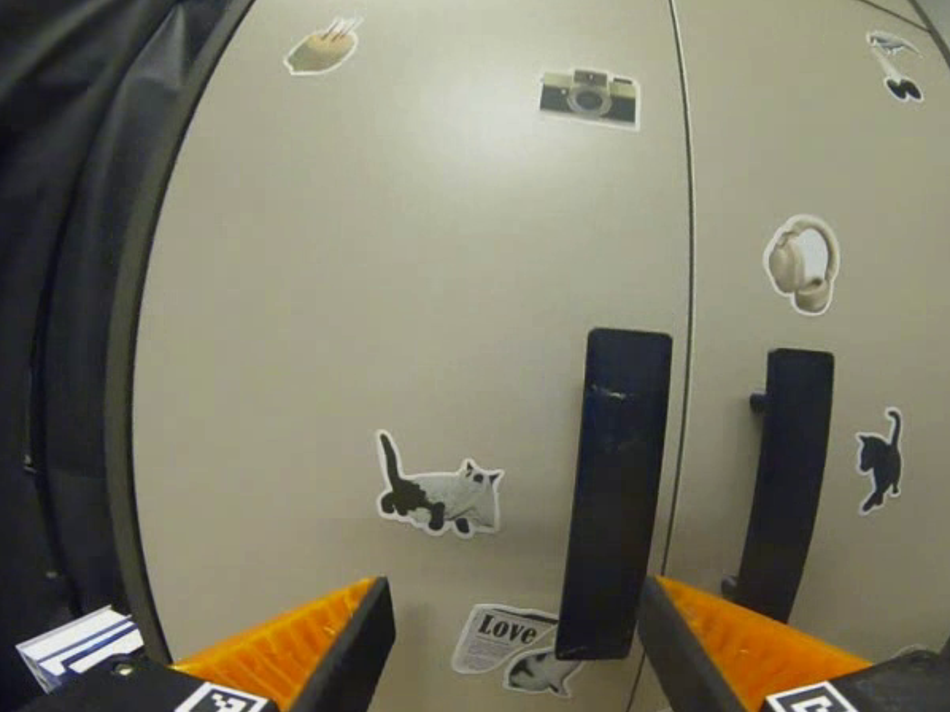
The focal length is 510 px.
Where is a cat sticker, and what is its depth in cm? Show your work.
Location: (444, 493)
Endpoints: (379, 474), (499, 513)
Span in the image = sqrt((499 - 379)**2 + (513 - 474)**2) = 126 px
True span ~ 4.8 cm
Depth = focal length * true span / span in the image = 510 * 4.8 / 126 = 19.4 cm
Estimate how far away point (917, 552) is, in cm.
18.4
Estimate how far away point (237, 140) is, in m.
0.193
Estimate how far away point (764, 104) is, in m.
0.198
